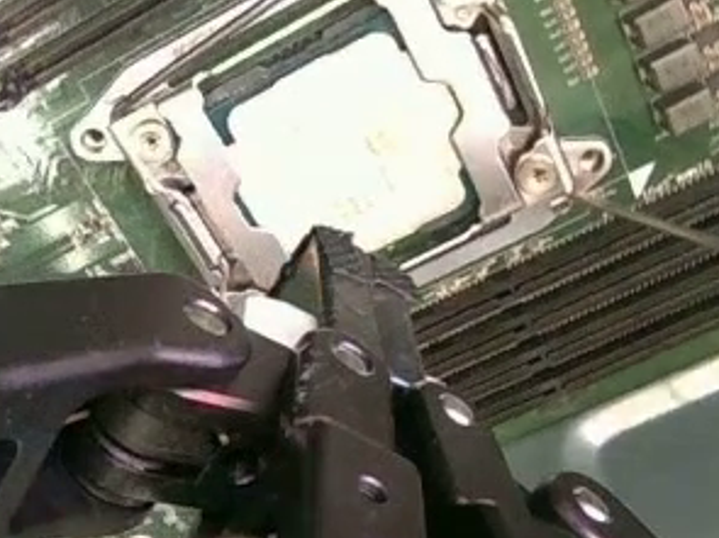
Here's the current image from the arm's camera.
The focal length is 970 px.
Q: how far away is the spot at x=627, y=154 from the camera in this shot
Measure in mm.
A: 223 mm
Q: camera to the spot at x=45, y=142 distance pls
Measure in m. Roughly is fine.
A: 0.21 m
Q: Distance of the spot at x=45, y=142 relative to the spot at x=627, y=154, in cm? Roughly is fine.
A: 13 cm
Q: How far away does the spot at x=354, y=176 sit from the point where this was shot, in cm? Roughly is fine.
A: 21 cm
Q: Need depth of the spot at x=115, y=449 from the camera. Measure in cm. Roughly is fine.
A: 10 cm
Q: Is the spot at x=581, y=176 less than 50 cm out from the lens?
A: yes
